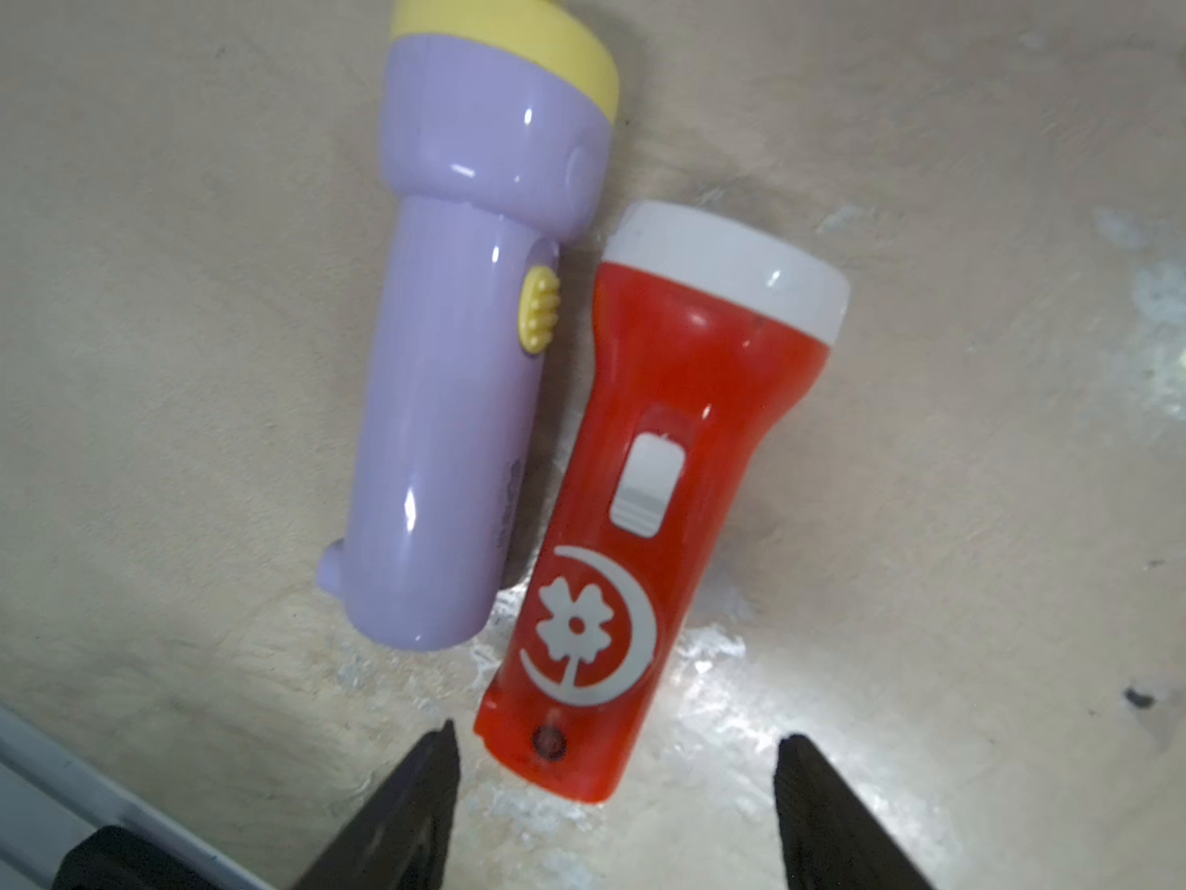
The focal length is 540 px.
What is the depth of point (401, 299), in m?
0.103
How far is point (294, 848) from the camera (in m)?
0.159
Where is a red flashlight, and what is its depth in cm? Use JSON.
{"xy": [716, 307], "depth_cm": 8.9}
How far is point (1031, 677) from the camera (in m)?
0.132
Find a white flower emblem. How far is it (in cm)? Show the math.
Pixel: (583, 612)
Edges: (555, 579), (593, 660)
Apparent size = sqrt((593 - 555)**2 + (660 - 579)**2) = 89 px
Actual size ~ 1.7 cm
Distance from the camera = focal length * actual size / apparent size = 540 * 1.7 / 89 = 10.3 cm
